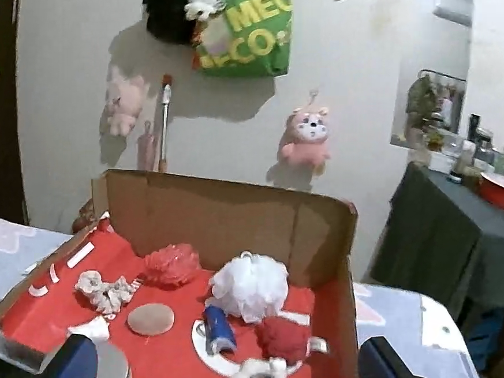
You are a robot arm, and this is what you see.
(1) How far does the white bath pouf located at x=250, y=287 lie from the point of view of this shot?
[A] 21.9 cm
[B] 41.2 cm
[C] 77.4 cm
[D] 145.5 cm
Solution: [B]
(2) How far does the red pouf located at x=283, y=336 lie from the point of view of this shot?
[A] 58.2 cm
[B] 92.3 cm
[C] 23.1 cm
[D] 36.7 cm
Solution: [D]
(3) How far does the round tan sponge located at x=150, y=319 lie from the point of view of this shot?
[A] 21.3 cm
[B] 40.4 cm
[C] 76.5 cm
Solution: [B]
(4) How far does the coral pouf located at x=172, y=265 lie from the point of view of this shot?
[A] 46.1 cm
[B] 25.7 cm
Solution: [A]
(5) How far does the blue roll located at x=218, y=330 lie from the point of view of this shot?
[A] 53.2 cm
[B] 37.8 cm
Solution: [B]
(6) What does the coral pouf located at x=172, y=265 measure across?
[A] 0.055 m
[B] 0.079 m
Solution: [A]
